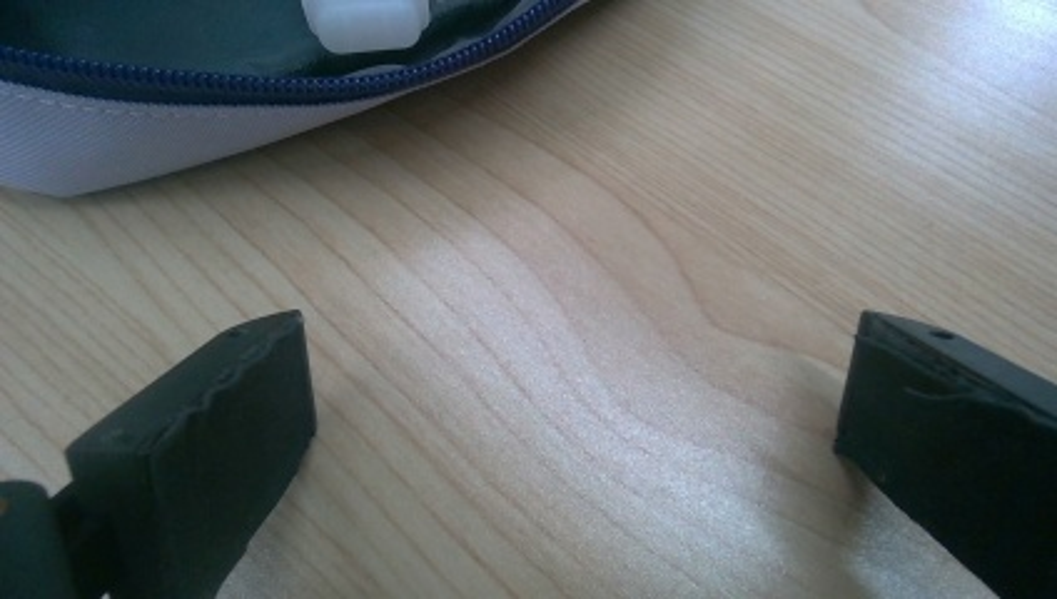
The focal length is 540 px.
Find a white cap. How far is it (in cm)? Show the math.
Position in the image: (357, 26)
Endpoints: (310, 27), (425, 27)
Span in the image = 425 − 310 = 115 px
Physical span ≈ 2.3 cm
Distance from the camera = focal length × physical span / span in the image = 540 × 2.3 / 115 = 10.8 cm
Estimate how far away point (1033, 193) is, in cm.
11.8
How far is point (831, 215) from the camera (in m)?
0.116
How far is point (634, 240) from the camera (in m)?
0.113
